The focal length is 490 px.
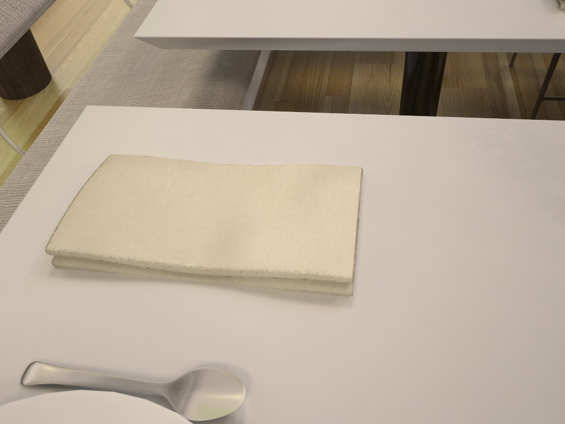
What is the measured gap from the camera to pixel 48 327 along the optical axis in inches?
16.1

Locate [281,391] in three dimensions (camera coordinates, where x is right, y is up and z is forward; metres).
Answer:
(0.00, -0.15, 0.36)

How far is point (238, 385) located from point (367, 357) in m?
0.10

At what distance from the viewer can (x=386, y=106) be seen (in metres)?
1.74

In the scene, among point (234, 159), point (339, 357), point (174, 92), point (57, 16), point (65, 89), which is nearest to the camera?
point (339, 357)

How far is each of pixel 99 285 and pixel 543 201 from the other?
0.41 meters

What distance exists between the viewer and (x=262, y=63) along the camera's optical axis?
192 centimetres

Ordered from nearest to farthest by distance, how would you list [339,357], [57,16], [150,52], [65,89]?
1. [339,357]
2. [150,52]
3. [65,89]
4. [57,16]

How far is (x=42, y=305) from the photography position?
42 centimetres

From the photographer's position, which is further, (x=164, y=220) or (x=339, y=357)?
(x=164, y=220)

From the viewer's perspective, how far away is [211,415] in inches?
13.3

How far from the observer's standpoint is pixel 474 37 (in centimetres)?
64

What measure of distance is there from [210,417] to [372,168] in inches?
11.0

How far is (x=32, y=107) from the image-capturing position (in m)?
1.94

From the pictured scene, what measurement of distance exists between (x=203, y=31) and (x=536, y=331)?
572 mm

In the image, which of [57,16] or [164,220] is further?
[57,16]

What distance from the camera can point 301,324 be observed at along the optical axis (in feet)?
1.28

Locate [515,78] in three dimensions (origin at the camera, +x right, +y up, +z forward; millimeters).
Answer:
(848, 411, 1782)

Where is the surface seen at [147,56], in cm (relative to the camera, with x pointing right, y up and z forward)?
(-35, 34, 125)

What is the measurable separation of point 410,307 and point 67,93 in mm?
1937

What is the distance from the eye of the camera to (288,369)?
1.20 feet

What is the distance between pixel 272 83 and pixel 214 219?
1.52m

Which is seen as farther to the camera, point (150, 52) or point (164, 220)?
point (150, 52)
